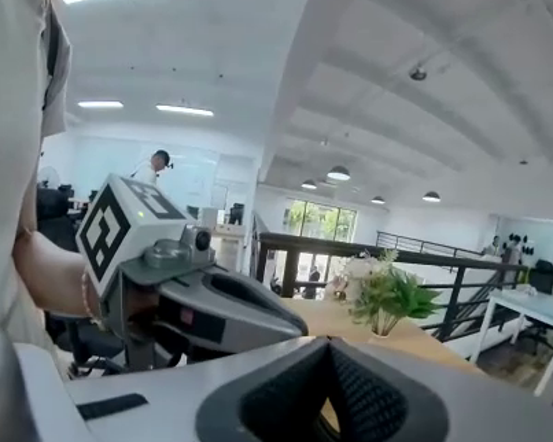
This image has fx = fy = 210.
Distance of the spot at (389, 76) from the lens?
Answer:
2737mm
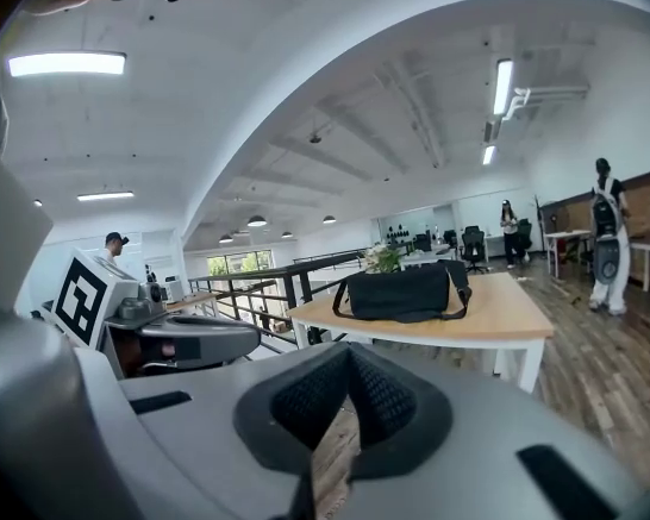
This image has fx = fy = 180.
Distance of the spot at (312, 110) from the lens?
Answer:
2673mm
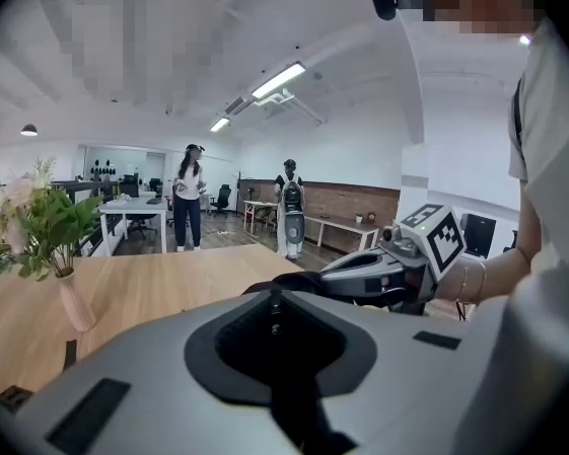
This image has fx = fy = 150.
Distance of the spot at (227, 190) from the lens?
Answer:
4746mm
